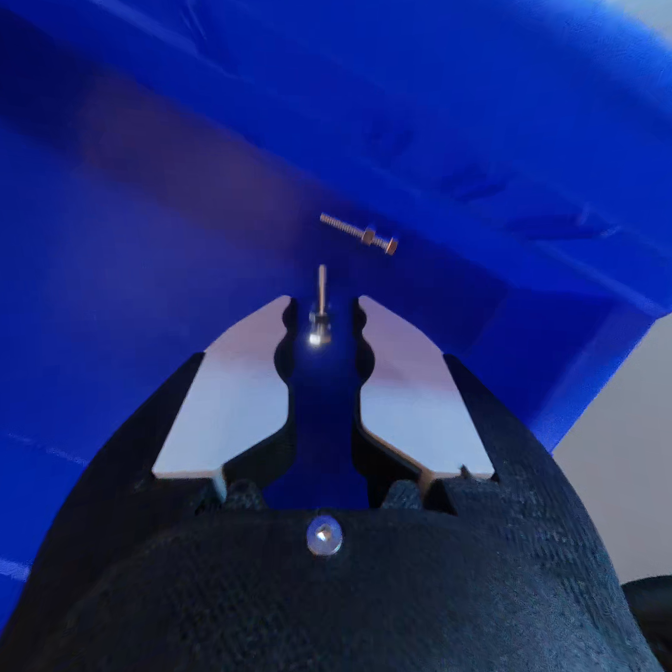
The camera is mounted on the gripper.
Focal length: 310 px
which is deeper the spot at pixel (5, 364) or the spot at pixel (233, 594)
the spot at pixel (5, 364)
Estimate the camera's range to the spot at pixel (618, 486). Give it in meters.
0.187 m
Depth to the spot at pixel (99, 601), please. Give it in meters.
0.043 m
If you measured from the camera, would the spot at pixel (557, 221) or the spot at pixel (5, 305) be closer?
the spot at pixel (557, 221)
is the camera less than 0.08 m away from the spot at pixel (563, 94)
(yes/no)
yes
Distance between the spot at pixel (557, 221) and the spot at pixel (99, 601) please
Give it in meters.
0.113 m
